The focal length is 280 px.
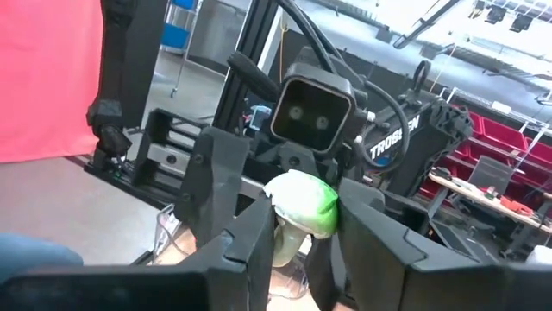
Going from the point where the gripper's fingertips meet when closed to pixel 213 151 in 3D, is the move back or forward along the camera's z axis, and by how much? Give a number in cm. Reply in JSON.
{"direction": "forward", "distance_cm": 4.3}

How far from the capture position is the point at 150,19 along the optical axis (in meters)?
2.43

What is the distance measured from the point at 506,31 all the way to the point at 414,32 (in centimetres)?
113.8

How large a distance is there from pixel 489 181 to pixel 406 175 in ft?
11.60

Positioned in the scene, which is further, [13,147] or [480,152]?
[480,152]

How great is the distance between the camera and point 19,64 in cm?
160.9

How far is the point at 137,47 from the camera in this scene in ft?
7.94

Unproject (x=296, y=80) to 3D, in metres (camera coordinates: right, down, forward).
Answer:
(0.011, -0.047, 0.172)

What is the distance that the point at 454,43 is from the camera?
401.4cm

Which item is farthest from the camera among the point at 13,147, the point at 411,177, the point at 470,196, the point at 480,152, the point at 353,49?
the point at 353,49

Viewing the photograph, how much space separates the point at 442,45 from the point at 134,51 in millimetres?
4093

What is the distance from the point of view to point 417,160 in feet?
1.43

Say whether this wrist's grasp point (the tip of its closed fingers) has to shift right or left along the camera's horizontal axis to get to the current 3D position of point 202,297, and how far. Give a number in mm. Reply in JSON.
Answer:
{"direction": "left", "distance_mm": 20}

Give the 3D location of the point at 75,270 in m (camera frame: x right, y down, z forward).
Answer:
(-0.025, 0.014, 0.034)

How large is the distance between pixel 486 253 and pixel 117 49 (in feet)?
8.59

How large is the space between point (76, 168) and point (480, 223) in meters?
4.22

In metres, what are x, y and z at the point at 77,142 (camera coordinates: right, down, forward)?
(-1.547, -0.116, 2.118)

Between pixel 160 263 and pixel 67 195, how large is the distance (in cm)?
154.0

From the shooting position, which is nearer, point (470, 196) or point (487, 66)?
point (470, 196)

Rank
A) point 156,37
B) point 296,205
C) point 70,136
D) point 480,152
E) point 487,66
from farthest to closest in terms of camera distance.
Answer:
point 487,66 > point 480,152 > point 156,37 > point 70,136 > point 296,205

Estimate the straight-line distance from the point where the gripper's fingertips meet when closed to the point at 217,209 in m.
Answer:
0.04

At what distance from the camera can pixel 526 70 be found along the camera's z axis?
12.346 ft

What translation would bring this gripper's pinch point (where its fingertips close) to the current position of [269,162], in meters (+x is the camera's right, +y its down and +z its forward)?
(-0.017, -0.015, 0.077)

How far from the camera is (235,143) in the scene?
0.520 feet

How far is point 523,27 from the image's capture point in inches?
143.83

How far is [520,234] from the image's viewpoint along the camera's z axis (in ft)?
10.74

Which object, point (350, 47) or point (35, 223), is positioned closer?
point (35, 223)
